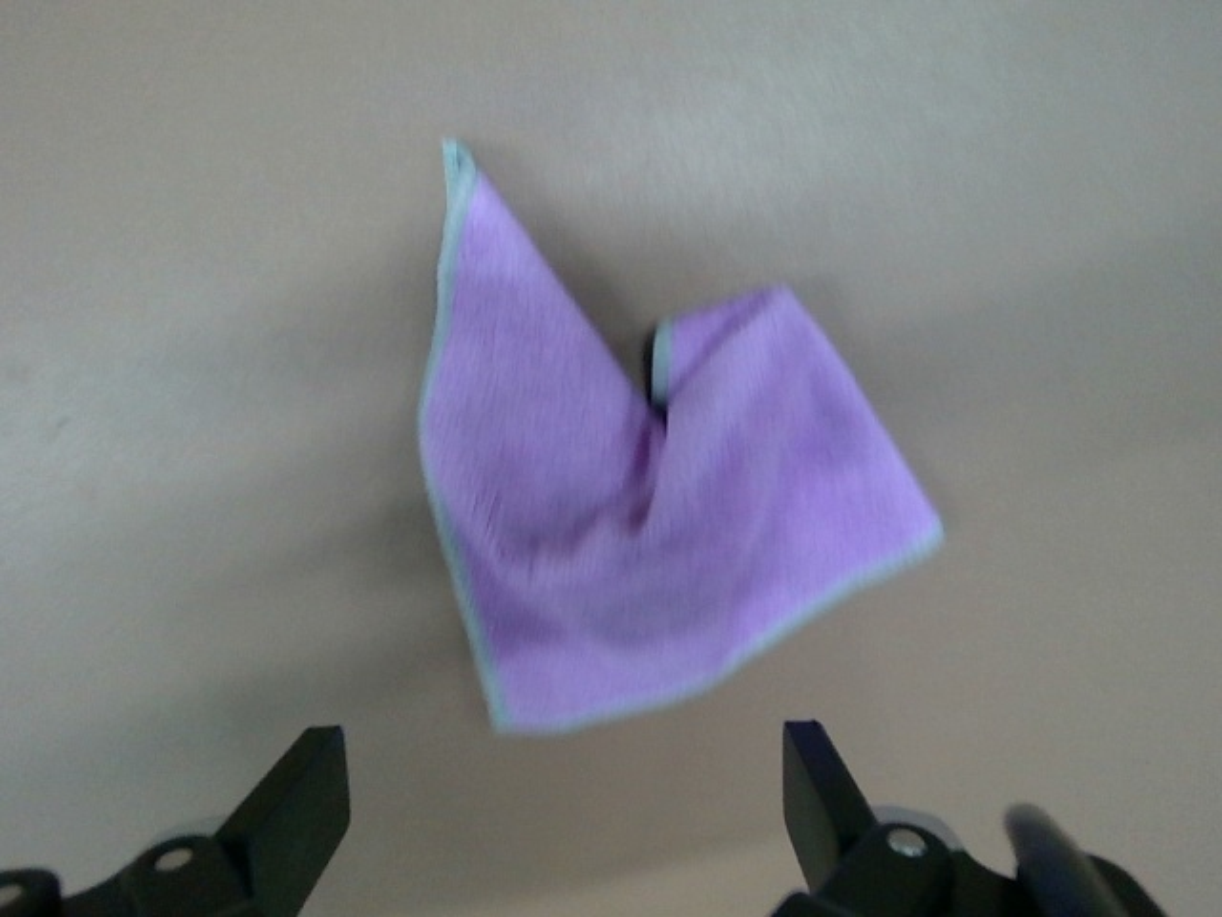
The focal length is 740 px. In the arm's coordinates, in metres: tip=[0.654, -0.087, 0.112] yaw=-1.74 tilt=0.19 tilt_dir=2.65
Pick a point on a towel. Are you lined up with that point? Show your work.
Towel: pixel (638, 539)
Where the gripper would land: (601, 530)
Offset right in the picture: about 0.014 m
Offset up in the picture: about -0.004 m
Picture right, in the arm's axes = (cos(yaw), sin(yaw)) = (cos(-1.74), sin(-1.74)) = (-0.168, -0.986)
Picture up, in the arm's axes = (-sin(yaw), cos(yaw)) = (0.986, -0.168)
Move = offset right * picture right + offset up * picture up = 0.014 * (-0.168, -0.986) + (-0.004) * (0.986, -0.168) = (-0.006, -0.013) m
Target = tip + move = (0.654, -0.087) + (-0.006, -0.013) = (0.648, -0.100) m
Distance to move = sqrt((-0.006)^2 + (-0.013)^2) = 0.014 m
Lined up (within 0.02 m)? 0.014 < 0.02, so yes
